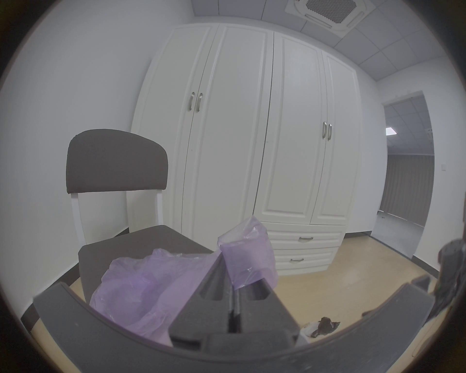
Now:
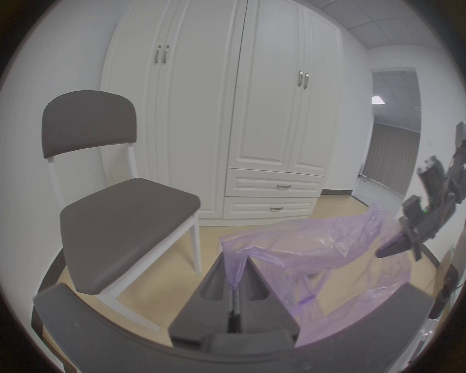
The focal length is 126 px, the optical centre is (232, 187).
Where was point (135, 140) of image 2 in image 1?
[164, 188]
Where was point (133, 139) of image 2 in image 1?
[163, 187]
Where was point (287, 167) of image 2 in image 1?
[310, 219]
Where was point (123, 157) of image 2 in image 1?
[148, 197]
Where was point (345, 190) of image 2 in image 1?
[364, 232]
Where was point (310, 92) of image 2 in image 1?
[333, 142]
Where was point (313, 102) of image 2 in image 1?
[336, 153]
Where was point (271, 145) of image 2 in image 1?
[296, 198]
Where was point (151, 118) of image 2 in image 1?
[181, 165]
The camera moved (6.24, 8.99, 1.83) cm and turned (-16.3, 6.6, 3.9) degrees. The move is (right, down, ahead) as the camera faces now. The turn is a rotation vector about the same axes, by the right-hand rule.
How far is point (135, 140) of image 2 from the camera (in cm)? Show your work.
In image 1: (164, 188)
Lens distortion: too large to triangulate
Estimated depth: about 44.4 cm
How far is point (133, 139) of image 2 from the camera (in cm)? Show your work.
In image 1: (163, 187)
Lens distortion: too large to triangulate
Estimated depth: about 43.4 cm
